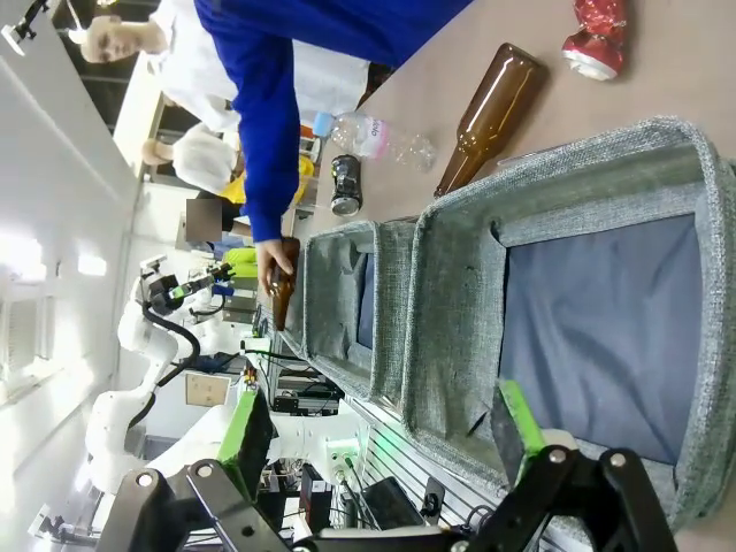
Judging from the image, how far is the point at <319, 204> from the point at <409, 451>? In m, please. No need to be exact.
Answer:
0.71 m or so.
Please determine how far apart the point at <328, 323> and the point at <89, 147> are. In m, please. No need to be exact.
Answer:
I'd say 3.86 m.
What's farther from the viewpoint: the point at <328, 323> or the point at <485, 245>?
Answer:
the point at <328, 323>
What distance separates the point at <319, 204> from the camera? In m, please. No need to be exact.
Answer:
Approximately 1.16 m.
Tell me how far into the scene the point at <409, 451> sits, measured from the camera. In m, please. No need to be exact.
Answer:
About 0.79 m.
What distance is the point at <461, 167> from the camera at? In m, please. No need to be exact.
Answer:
Somewhere near 0.44 m.
